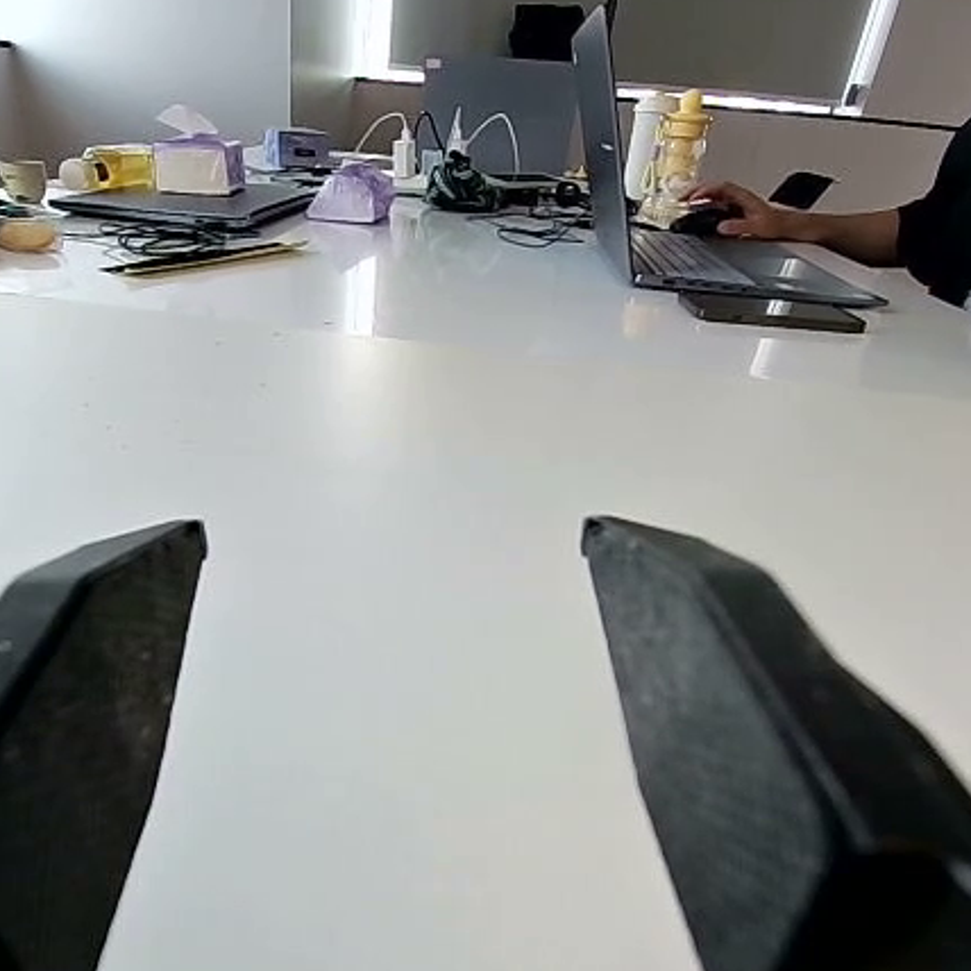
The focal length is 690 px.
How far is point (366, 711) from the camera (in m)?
0.183
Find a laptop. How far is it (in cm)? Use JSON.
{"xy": [259, 205], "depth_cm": 81.0}
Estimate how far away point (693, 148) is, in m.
0.995
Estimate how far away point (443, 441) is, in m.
0.328
